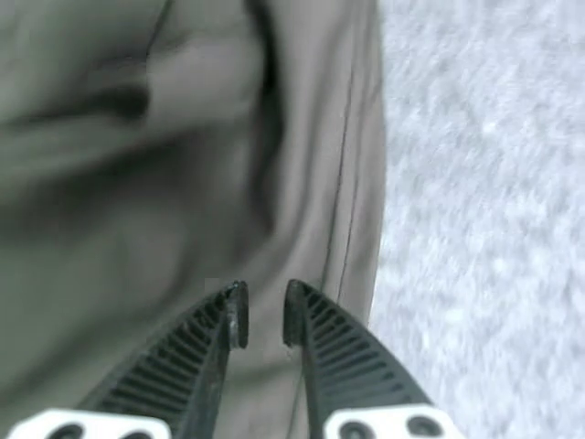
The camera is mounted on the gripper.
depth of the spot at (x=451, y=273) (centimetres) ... 15
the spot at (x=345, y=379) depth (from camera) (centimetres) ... 9
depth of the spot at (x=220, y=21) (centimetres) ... 16
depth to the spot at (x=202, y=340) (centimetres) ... 10
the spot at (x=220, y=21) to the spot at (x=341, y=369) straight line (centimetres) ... 13
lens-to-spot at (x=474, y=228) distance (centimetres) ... 16
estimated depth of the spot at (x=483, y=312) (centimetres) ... 15
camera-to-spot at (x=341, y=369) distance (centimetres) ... 9
